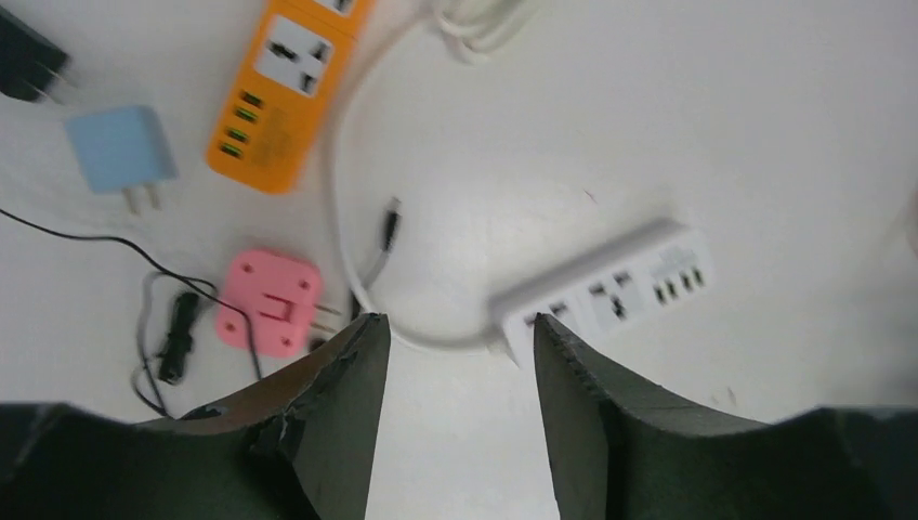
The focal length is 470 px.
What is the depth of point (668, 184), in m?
0.345
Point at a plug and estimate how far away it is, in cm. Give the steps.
Position in the image: (116, 135)
Endpoints: (83, 174), (167, 145)
Size in pixels = √((167 − 83)² + (174 − 145)²) = 89 px
Physical size ≈ 4.9 cm
Depth = focal length × physical size / size in pixels = 470 × 4.9 / 89 = 25.9 cm
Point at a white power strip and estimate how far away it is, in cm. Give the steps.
Position in the image: (645, 273)
Endpoints: (506, 335), (706, 247)
Size in pixels = √((706 − 506)² + (335 − 247)²) = 219 px
Physical size ≈ 16.7 cm
Depth = focal length × physical size / size in pixels = 470 × 16.7 / 219 = 35.8 cm
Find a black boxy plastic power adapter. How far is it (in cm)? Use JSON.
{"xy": [33, 59], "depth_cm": 25.1}
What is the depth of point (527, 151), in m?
0.324
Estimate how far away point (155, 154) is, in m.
0.270
